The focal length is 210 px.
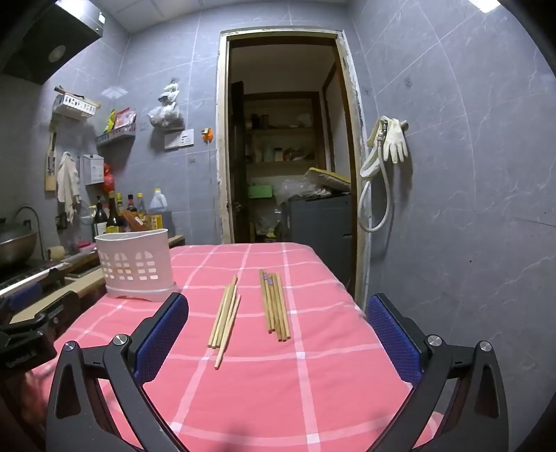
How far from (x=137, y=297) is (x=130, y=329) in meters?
0.115

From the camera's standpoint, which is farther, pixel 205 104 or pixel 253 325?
pixel 205 104

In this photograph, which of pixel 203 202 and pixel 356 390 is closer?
pixel 356 390

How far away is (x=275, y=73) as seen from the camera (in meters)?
1.858

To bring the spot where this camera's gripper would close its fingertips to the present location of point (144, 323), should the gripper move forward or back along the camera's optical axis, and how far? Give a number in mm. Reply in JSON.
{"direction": "back", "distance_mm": 54}

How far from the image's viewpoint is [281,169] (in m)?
2.273

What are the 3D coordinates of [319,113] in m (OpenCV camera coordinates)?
(0.479, -1.288, 2.041)

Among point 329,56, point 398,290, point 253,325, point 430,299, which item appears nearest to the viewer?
point 253,325

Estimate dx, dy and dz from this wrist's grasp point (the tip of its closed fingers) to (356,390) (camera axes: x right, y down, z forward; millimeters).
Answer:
(72, 107, 15)

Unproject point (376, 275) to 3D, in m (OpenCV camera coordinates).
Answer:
(0.556, 0.240, 1.074)

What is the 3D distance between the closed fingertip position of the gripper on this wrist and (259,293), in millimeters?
264

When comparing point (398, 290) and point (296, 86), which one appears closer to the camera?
point (398, 290)

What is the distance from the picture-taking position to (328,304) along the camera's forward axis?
0.317m

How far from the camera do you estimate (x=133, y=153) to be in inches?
37.76

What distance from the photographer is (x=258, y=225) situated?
231.7cm

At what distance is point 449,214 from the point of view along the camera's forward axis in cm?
54.1

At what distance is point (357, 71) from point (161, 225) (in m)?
1.336

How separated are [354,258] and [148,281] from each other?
1.079 meters

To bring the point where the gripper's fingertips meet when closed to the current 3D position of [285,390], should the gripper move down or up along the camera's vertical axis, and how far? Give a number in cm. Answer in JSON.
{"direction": "down", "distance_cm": 10.9}

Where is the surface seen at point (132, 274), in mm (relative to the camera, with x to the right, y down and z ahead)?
(-269, 80, 332)

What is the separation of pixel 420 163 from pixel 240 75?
2.078m

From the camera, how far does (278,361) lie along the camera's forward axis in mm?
199

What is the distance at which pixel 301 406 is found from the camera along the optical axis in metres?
0.137

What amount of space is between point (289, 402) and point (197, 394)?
0.282ft

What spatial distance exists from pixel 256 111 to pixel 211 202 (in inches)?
65.34

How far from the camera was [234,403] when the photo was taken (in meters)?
0.143

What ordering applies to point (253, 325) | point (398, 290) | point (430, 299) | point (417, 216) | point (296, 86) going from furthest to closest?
point (296, 86)
point (398, 290)
point (417, 216)
point (430, 299)
point (253, 325)
